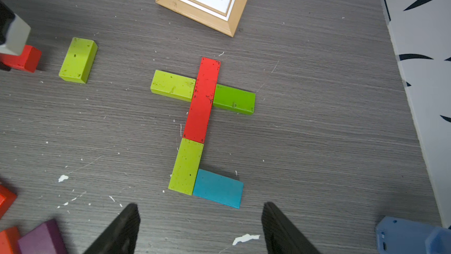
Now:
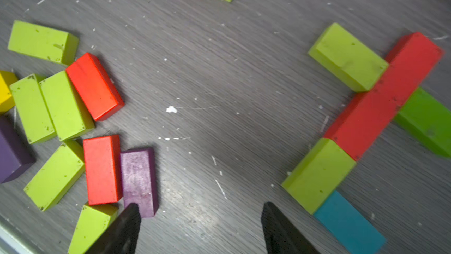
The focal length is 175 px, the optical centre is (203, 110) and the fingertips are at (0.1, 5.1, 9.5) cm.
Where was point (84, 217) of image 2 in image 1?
out of view
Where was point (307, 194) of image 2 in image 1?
[182, 182]
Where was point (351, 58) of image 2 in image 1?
[173, 85]
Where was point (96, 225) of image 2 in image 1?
out of view
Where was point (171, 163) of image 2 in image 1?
[76, 222]
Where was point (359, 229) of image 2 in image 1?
[225, 186]
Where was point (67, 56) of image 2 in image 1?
out of view
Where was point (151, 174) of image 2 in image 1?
[54, 242]
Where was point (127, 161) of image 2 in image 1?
[26, 244]
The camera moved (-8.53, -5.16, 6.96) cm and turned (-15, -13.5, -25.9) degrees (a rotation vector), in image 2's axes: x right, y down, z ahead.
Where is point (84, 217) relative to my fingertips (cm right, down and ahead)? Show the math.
In image 1: out of view, so can't triangulate
Estimated depth ≈ 16.6 cm
Right of the camera ≈ -11.3 cm
Down from the camera ≈ 9.4 cm
From the fingertips = (right, down, depth) − fingertips = (-11.3, 9.4, 16.6) − (0.1, 5.1, 9.5) = (-11.4, 4.3, 7.1) cm
Between the fingers? no
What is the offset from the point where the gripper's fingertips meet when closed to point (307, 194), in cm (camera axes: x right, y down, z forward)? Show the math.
In image 1: (182, 182)
Lens distortion: small
Corrected for the turn = (182, 182) rotated by (15, 13.5, 25.9) degrees = (205, 127)
Shift in x = 205 − 307 = -102 px
Pixels from centre = 205 − 203 = 2 px
Depth = (focal length × move right − pixels from centre × move ahead) / shift = (175 × (-8.53) − 2 × 6.96) / (-102) = (-1492.75 − 13.92) / (-102) = -1506.67 / (-102) = 14.8 cm
Right of the camera ≈ 8.8 cm
Down from the camera ≈ 6.5 cm
From the fingertips = (right, down, depth) − fingertips = (8.8, 6.5, 14.8) − (0.1, 5.1, 9.5) = (8.7, 1.4, 5.3) cm
Between the fingers? no
